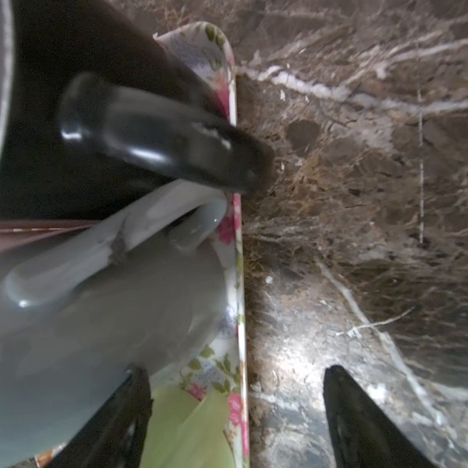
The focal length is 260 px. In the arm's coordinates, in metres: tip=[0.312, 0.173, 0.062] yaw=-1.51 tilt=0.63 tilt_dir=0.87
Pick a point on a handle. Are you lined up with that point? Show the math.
Handle: at (128, 124)
Spot straight below the gripper: (279, 328)
Error right in the picture ≈ -0.010 m
Error up in the picture ≈ 0.076 m
Picture right, in the arm's axes = (cos(yaw), sin(yaw)) = (cos(-1.51), sin(-1.51)) = (0.061, -0.998)
Picture up, in the arm's axes = (-sin(yaw), cos(yaw)) = (0.998, 0.061)
Move = error right * picture right + error up * picture up = -0.010 * (0.061, -0.998) + 0.076 * (0.998, 0.061) = (0.075, 0.015) m
New position = tip + move = (0.312, 0.173) + (0.075, 0.015) = (0.387, 0.188) m
Distance to move = sqrt(0.075^2 + 0.015^2) = 0.076 m
Lined up (within 0.02 m)? 0.076 >= 0.02, so no
